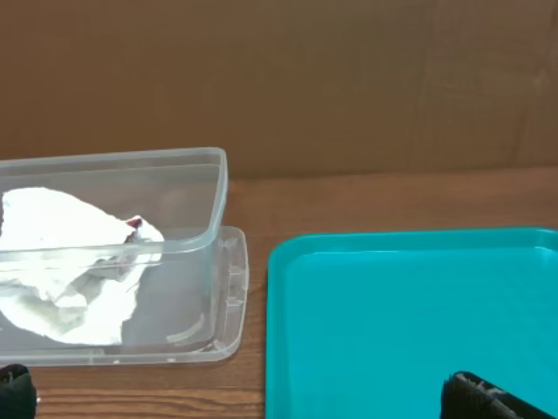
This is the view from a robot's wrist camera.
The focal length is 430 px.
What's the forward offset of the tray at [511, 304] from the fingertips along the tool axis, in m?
0.218m
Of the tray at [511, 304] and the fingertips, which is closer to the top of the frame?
the tray at [511, 304]
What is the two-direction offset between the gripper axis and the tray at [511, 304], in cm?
right by 22.3cm and down by 12.9cm
